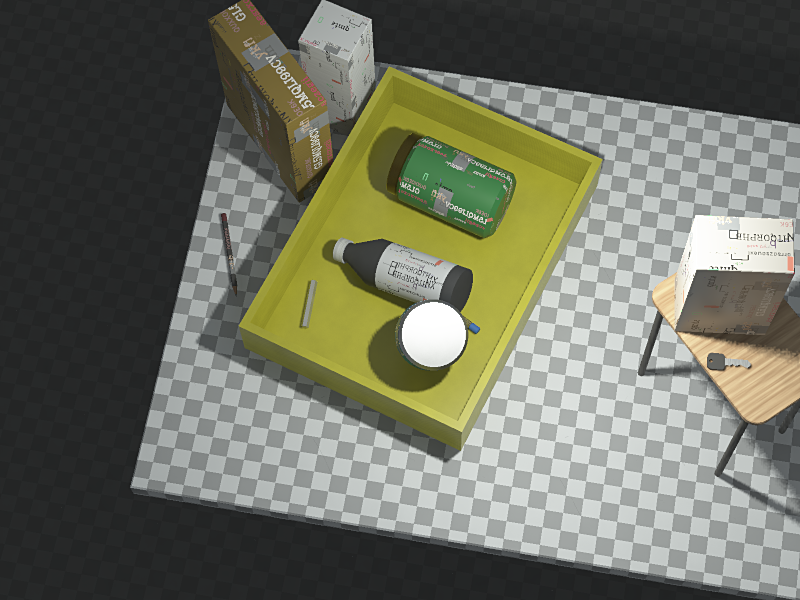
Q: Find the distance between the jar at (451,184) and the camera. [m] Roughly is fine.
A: around 2.2 metres
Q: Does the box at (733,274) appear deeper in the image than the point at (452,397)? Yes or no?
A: no
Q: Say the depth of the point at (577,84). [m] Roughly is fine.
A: around 3.1 metres
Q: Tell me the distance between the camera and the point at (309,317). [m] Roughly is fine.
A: around 2.2 metres
